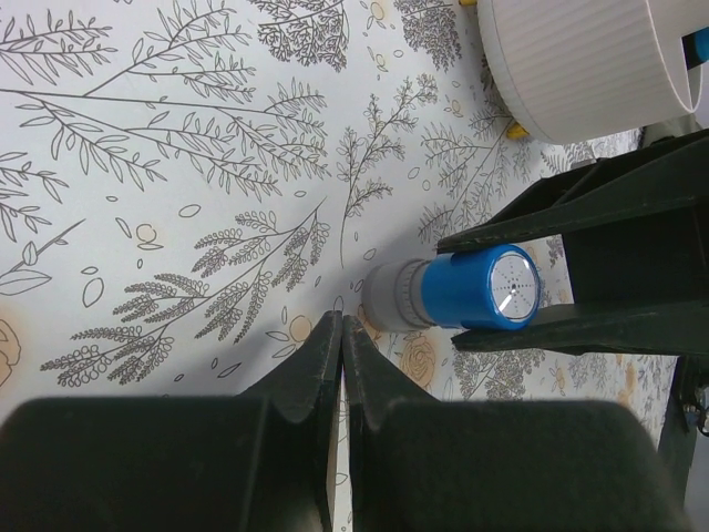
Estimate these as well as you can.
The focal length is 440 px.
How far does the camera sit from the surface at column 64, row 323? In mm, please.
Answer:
120 mm.
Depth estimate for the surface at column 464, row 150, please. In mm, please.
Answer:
261 mm.
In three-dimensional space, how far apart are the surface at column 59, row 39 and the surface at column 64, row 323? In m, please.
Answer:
0.082 m.
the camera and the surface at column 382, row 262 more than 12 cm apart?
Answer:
Yes.
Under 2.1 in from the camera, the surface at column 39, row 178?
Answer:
No.
